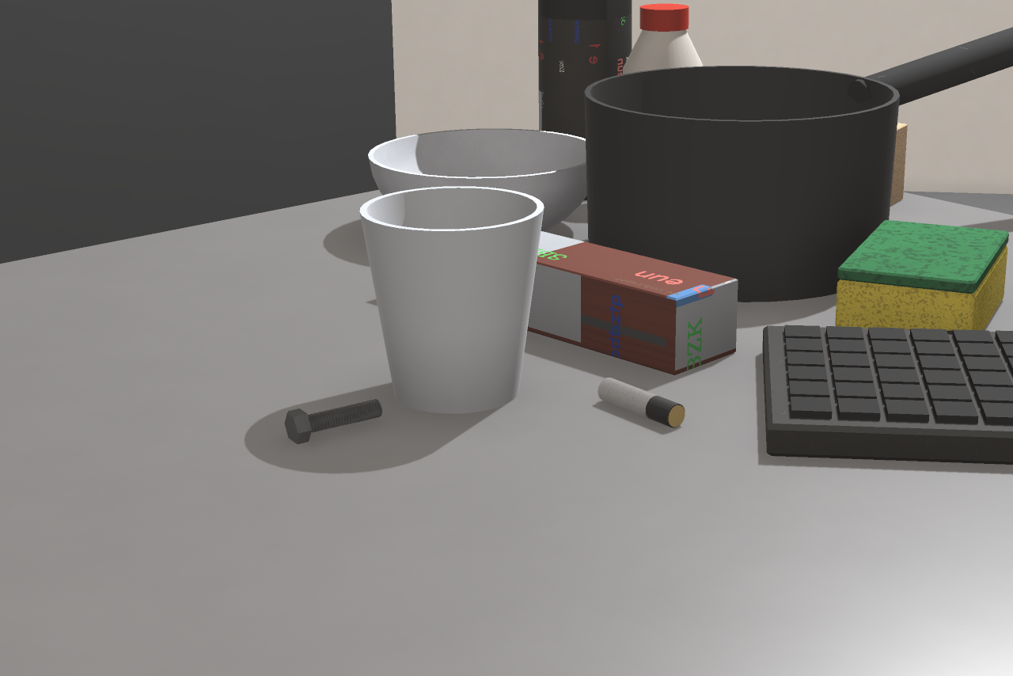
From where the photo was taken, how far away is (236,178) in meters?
1.444

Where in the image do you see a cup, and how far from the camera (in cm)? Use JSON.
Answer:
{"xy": [453, 291], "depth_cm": 70.0}

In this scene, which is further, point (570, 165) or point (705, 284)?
point (570, 165)

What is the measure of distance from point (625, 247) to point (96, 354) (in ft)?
0.917

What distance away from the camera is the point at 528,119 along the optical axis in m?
4.642

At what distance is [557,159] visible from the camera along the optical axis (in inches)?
41.20

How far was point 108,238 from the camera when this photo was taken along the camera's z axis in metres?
1.379

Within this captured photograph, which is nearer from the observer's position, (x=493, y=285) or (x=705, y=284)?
(x=493, y=285)

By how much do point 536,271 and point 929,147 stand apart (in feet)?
12.618

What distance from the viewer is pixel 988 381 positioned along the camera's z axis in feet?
2.314

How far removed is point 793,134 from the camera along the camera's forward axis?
0.843 meters

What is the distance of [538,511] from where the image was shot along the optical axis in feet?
2.060

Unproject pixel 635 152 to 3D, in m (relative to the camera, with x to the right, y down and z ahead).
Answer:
(0.067, -0.096, 0.872)

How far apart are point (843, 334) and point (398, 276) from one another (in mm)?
209

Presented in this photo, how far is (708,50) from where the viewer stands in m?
4.494

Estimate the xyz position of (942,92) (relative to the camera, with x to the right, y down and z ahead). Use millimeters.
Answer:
(1142, -644, 4419)

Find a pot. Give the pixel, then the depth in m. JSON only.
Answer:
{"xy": [756, 173], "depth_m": 0.849}

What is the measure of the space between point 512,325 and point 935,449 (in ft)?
0.597

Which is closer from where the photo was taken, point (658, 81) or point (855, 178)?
point (855, 178)
